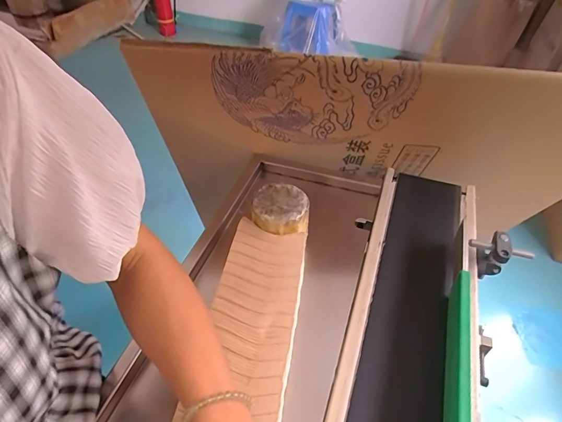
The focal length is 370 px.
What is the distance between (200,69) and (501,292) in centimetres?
164.5

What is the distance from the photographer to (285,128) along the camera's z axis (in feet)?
2.13

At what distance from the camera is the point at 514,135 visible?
623mm

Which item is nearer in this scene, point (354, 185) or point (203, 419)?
point (203, 419)

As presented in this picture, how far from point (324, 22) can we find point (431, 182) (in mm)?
1751

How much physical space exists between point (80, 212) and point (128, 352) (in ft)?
0.90

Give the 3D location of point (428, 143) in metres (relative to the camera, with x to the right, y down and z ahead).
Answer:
(0.262, -0.119, 0.665)

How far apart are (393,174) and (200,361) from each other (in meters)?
0.55

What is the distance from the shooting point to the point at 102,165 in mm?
275

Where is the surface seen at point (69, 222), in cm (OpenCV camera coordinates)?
(-14.4, 0.8, 25.5)

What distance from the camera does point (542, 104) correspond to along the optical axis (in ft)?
1.78

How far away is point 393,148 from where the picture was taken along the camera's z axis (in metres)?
0.68

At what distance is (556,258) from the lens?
1639 mm

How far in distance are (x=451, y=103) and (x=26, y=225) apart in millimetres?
543

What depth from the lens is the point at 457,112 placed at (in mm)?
573

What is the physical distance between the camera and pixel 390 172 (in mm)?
734

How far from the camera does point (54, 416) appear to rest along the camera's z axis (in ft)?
1.12

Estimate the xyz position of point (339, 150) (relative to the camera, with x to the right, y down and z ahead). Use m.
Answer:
(0.110, -0.115, 0.710)

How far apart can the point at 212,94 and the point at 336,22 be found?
1751mm

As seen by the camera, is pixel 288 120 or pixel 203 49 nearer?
pixel 203 49

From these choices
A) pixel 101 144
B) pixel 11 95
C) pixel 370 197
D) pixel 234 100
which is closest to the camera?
pixel 11 95

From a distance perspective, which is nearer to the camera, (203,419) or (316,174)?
(203,419)

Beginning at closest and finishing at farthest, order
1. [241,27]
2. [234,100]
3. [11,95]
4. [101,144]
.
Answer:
[11,95] → [101,144] → [234,100] → [241,27]
